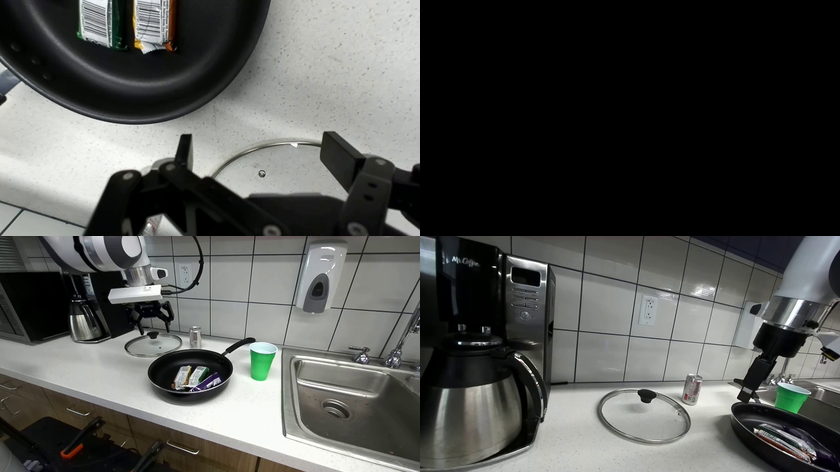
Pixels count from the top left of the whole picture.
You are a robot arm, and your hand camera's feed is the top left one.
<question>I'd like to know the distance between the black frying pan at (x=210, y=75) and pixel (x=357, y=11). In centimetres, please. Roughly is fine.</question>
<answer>Roughly 17 cm.</answer>
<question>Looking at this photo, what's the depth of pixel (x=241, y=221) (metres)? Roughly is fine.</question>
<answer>It's roughly 0.07 m from the lens.</answer>
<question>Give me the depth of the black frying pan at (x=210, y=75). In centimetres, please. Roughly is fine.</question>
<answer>27 cm.</answer>
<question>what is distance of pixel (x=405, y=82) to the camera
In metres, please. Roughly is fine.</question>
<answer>0.28 m, roughly.</answer>
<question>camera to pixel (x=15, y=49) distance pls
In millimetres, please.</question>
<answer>Looks like 248 mm.</answer>
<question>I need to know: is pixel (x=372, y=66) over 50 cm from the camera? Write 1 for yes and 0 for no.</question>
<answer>0</answer>
